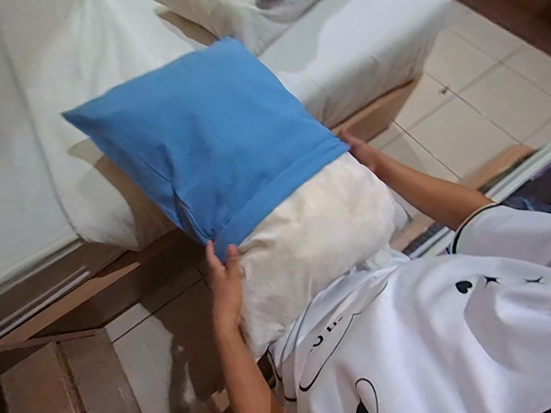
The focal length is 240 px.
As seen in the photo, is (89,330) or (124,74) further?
(89,330)

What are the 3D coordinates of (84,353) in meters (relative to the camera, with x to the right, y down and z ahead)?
(-0.642, 0.493, 0.814)

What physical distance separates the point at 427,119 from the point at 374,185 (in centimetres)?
130.6

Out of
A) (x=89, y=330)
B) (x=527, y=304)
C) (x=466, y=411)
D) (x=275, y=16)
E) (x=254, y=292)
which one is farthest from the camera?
(x=89, y=330)

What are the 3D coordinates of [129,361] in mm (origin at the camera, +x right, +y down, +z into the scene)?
(-558, 591, 923)

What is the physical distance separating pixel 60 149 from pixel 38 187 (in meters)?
0.123

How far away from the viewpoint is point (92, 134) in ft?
1.641

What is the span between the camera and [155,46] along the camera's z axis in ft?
2.433

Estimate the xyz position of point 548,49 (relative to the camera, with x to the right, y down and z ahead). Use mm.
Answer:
(1479, -854, 1312)

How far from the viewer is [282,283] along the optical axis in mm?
395

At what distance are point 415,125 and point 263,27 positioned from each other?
1.220 meters

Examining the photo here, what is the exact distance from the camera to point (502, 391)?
0.167 metres

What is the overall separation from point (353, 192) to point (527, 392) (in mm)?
305

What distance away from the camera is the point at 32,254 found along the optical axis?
0.568 metres

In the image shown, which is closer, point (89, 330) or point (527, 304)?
point (527, 304)

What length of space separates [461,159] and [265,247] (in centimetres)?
160.4

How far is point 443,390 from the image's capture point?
0.182 m

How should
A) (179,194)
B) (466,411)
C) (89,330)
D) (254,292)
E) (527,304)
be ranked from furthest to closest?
(89,330) > (179,194) > (254,292) > (527,304) > (466,411)

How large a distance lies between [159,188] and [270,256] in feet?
0.846

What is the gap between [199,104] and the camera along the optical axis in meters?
0.485

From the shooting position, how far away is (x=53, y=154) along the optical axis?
0.583 m

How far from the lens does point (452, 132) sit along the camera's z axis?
142.1 centimetres

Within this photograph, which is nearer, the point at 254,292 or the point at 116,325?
the point at 254,292
